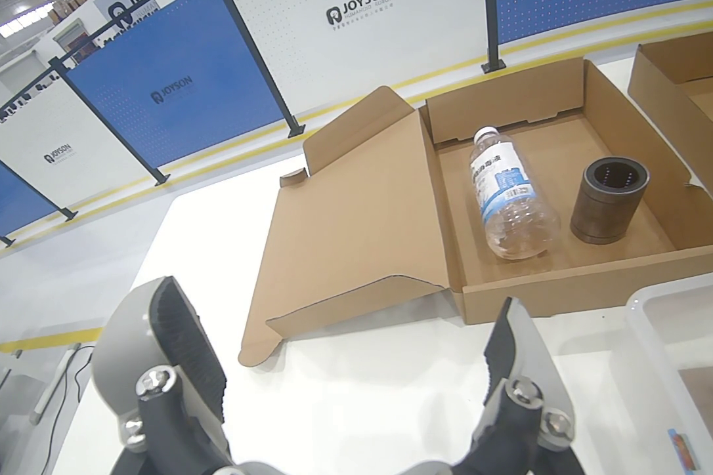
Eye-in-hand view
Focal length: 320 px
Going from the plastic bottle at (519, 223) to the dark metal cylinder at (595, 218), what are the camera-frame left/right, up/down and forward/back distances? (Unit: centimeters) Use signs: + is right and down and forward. (7.2, -0.5, -0.4)
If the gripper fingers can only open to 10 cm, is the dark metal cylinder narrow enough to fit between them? Yes
